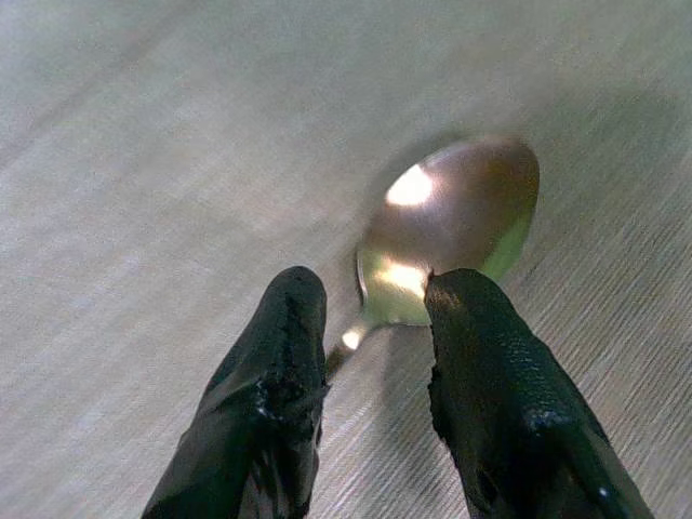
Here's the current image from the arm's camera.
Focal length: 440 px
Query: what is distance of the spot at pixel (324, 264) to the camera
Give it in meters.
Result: 0.131
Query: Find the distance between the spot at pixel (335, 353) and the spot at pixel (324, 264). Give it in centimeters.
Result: 2.6
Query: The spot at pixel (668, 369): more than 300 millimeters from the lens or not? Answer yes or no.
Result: No.
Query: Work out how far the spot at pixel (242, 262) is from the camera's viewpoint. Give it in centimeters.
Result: 13.4
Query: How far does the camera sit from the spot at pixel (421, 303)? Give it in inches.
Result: 4.7
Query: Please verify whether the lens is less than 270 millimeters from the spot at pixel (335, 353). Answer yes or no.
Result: Yes.
